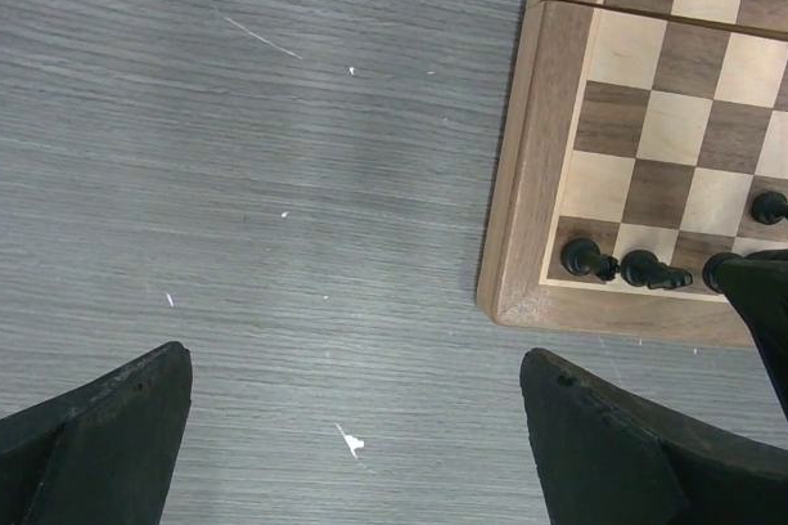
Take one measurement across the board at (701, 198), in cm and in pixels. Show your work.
Physical size: about 14.2 cm
Edges: (678, 339), (729, 31)
Size in the image = sqrt((729 - 678)^2 + (339 - 31)^2) = 312 px
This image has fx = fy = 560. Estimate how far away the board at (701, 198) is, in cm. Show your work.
Depth = focal length * physical size / size in the image = 560 * 14.2 / 312 = 25.5 cm
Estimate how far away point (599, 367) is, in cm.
30.6
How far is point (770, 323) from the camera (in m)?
0.215
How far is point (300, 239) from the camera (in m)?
0.270
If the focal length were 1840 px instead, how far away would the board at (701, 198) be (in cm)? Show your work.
Depth = focal length * physical size / size in the image = 1840 * 14.2 / 312 = 83.7 cm
